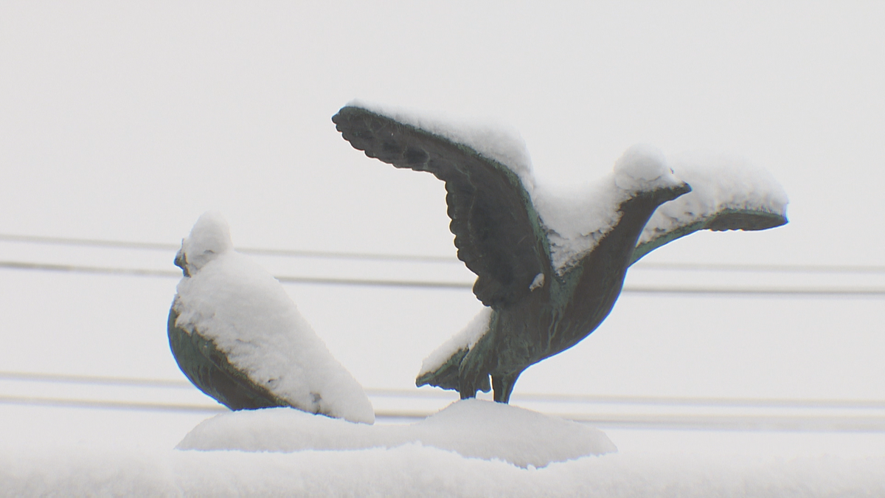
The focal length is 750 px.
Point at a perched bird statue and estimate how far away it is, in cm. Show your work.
Position in the image: (548, 236)
Endpoints: (357, 147), (785, 221)
Size in pixels = √((785 - 357)² + (221 - 147)²) = 434 px
Actual size ≈ 51.0 cm
Depth = focal length · actual size / size in pixels = 750 · 51.0 / 434 = 88.1 cm
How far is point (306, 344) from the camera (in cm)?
91.6
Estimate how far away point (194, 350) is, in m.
0.90
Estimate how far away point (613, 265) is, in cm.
87.3
